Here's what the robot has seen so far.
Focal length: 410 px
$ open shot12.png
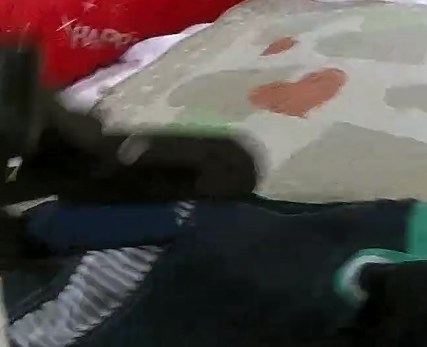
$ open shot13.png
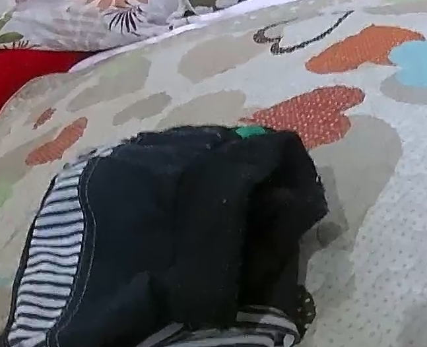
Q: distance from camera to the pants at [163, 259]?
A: The distance from the camera to the pants at [163, 259] is 15.8 centimeters.
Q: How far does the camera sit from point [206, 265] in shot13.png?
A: The z-distance from the camera to point [206, 265] in shot13.png is 14.6 centimeters.
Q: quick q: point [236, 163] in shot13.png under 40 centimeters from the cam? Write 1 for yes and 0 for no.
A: 1
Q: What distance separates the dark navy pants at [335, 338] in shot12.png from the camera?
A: Measured from the camera, the dark navy pants at [335, 338] in shot12.png is 14.0 centimeters away.
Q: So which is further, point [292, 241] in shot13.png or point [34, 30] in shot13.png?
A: Between point [292, 241] in shot13.png and point [34, 30] in shot13.png, the object deeper in the scene is point [34, 30] in shot13.png.
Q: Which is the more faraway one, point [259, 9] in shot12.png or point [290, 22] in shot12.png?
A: Of the two, point [259, 9] in shot12.png and point [290, 22] in shot12.png, the farther is point [259, 9] in shot12.png.
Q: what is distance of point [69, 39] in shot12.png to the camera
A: Point [69, 39] in shot12.png appears at a camera distance of 70.2 centimeters.
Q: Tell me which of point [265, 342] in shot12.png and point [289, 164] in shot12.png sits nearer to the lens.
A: Comparing point [265, 342] in shot12.png with point [289, 164] in shot12.png, the nearer to the camera is point [265, 342] in shot12.png.
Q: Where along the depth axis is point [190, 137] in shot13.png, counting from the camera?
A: Point [190, 137] in shot13.png has a depth from the camera of 20.5 centimeters.
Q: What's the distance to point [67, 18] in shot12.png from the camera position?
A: The camera sees point [67, 18] in shot12.png at a depth of 68.6 centimeters.
